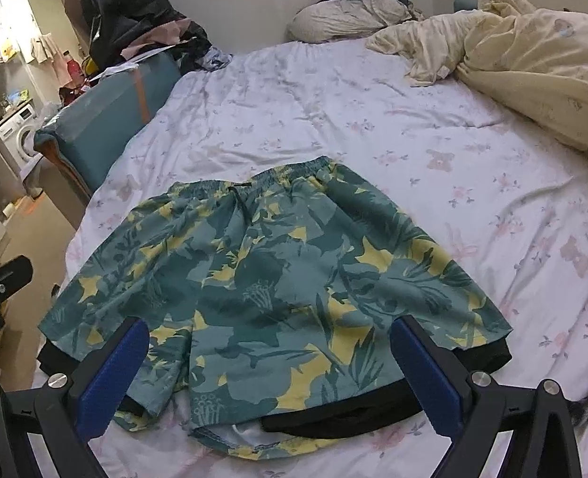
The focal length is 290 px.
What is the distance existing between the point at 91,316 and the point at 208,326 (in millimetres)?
183

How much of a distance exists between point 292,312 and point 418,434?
0.571ft

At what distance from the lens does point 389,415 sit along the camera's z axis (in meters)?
0.204

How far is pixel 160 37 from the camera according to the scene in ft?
2.824

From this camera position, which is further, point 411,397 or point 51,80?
point 51,80

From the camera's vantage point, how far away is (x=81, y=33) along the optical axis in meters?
0.706

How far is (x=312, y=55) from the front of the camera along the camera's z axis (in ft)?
3.187

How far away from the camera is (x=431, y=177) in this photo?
0.390 meters

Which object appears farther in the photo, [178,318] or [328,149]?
[328,149]

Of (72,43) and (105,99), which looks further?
(72,43)

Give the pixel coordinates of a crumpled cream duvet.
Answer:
(541, 64)

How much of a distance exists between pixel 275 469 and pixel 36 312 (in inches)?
56.92

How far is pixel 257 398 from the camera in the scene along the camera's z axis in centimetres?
22.7

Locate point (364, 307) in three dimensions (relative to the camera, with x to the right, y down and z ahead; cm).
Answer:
(7.2, 6.9, 28.4)

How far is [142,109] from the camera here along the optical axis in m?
0.747

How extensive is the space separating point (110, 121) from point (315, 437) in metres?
0.762

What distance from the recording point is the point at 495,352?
0.204 metres

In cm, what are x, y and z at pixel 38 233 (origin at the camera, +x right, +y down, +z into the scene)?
(-172.9, -3.3, 141.4)
